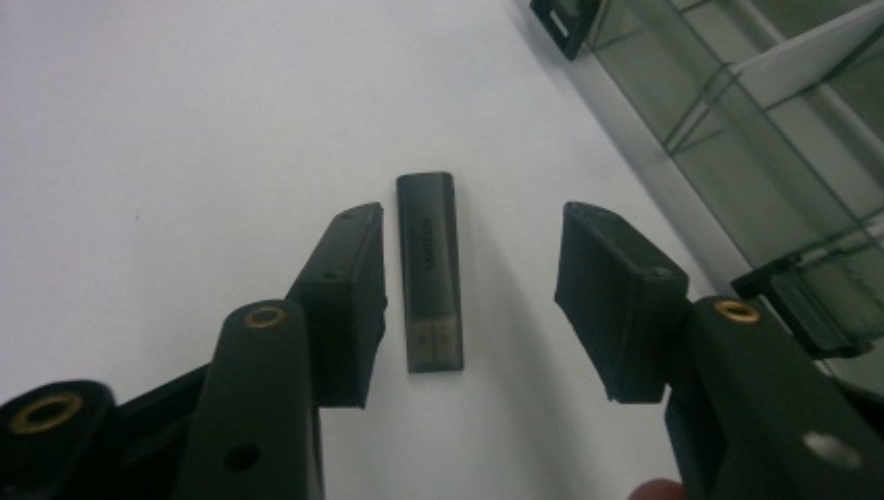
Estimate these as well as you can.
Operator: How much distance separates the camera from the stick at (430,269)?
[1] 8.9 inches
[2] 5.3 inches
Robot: [2]
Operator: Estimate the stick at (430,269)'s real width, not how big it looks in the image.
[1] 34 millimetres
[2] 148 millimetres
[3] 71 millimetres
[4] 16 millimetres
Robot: [4]
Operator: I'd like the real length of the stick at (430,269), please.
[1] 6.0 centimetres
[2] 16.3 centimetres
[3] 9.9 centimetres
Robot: [1]
